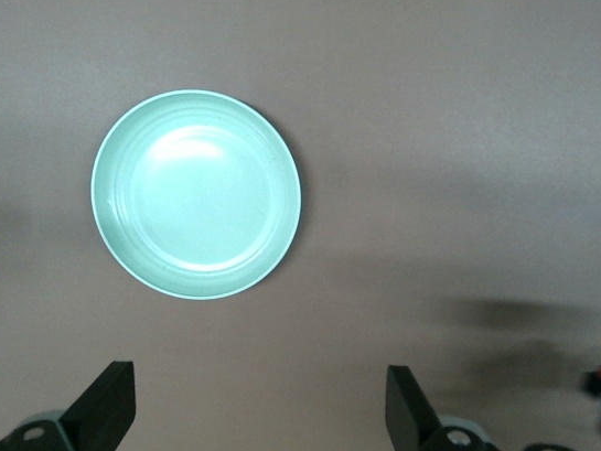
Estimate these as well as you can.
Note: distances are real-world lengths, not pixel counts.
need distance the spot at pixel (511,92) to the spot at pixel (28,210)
Approximately 0.488 metres.
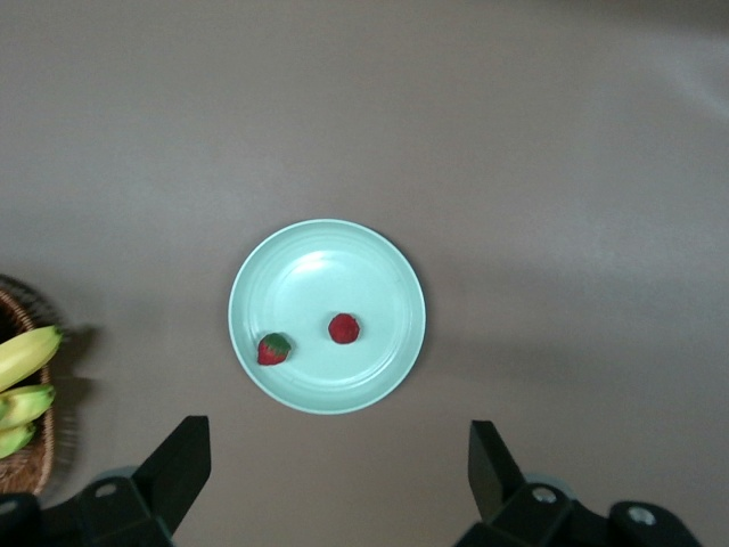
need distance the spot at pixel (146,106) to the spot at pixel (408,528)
Approximately 0.533 metres.
